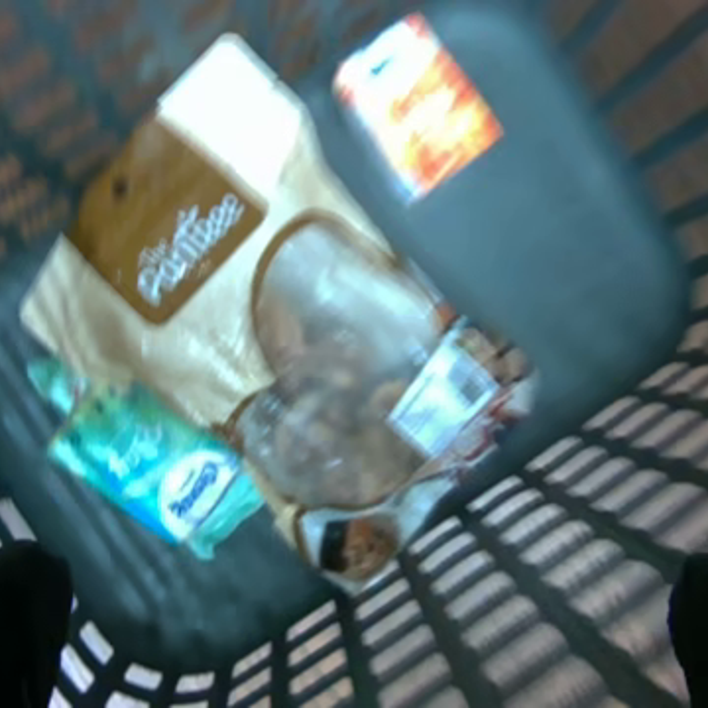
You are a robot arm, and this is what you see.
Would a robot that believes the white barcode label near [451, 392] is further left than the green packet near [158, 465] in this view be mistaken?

yes

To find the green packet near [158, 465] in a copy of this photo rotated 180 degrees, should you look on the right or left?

right

